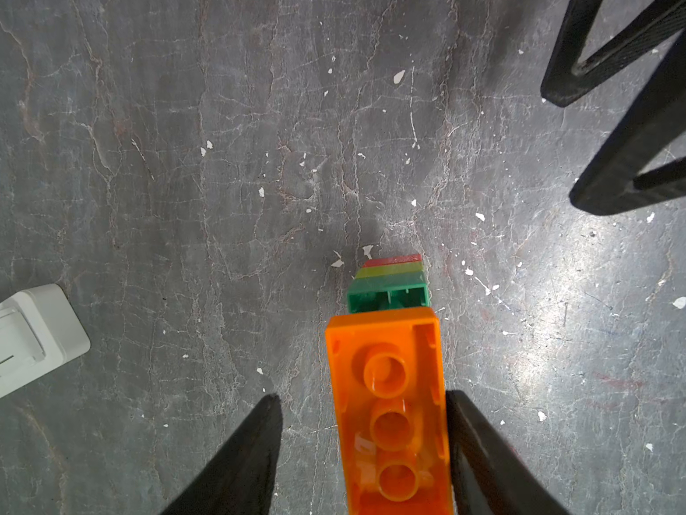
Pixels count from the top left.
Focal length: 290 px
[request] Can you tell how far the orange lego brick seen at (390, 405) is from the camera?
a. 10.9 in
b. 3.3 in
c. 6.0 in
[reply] b. 3.3 in
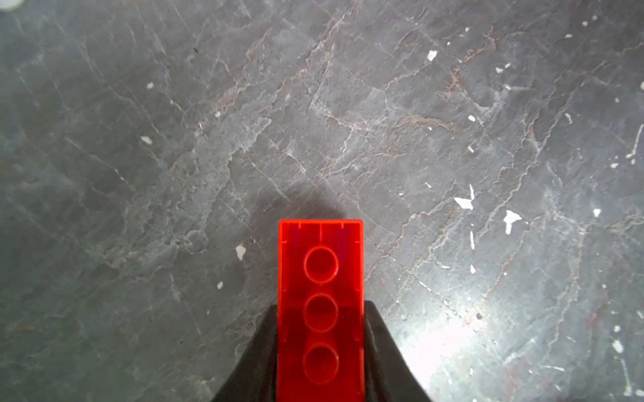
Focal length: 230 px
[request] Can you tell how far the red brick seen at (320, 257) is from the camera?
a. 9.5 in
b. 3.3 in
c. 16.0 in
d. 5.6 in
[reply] b. 3.3 in
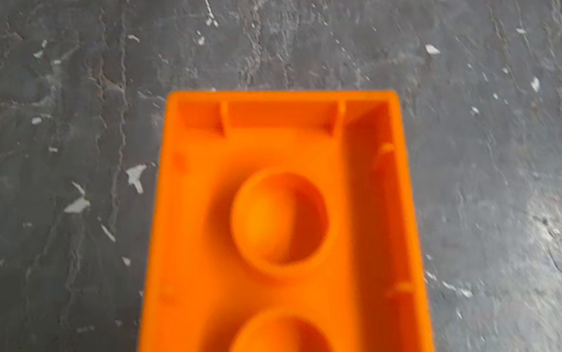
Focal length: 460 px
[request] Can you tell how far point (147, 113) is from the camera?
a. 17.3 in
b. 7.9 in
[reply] b. 7.9 in
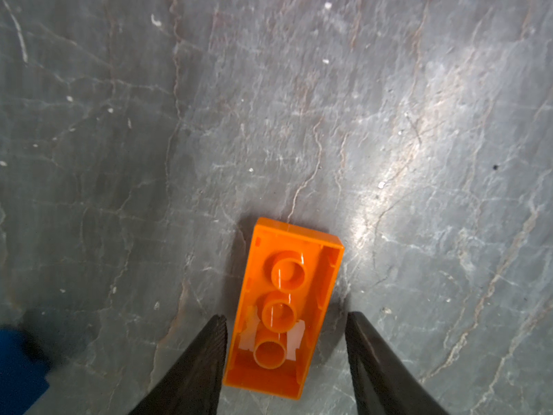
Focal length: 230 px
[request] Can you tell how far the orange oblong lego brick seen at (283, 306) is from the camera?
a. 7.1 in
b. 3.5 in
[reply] b. 3.5 in
